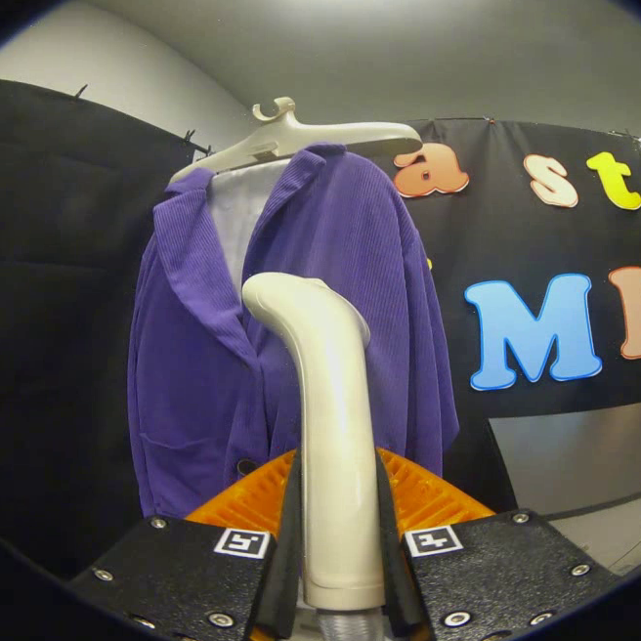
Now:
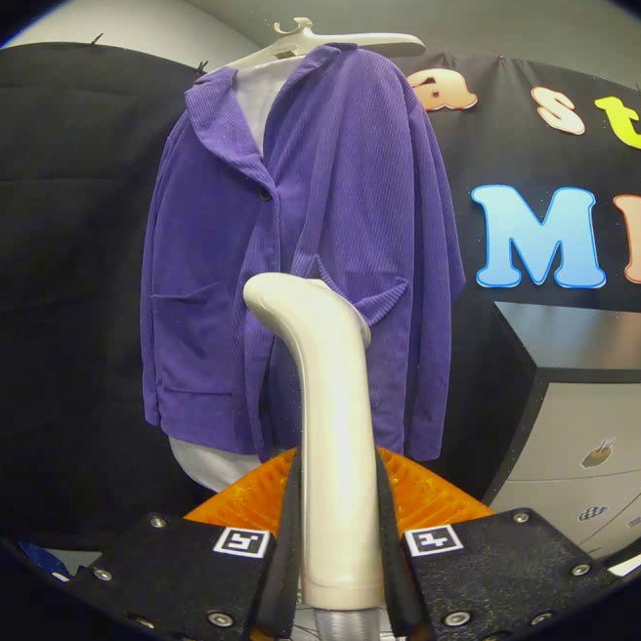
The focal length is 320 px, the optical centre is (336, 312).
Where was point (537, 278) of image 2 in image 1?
[533, 376]
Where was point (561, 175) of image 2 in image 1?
[555, 259]
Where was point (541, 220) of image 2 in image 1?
[536, 314]
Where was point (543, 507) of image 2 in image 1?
hidden
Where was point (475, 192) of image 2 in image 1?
[468, 292]
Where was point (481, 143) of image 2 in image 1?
[473, 231]
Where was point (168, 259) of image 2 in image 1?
[152, 407]
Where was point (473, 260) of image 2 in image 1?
[467, 365]
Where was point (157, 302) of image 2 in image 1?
[147, 442]
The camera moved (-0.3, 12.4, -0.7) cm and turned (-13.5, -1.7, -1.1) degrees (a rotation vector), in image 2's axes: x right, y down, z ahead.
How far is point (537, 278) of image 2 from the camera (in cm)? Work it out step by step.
Match in image 1: (533, 376)
Lens distortion: too large to triangulate
Estimated depth ≈ 67.7 cm
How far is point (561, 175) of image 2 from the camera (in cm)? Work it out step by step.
Match in image 1: (555, 259)
Lens distortion: too large to triangulate
Estimated depth ≈ 63.8 cm
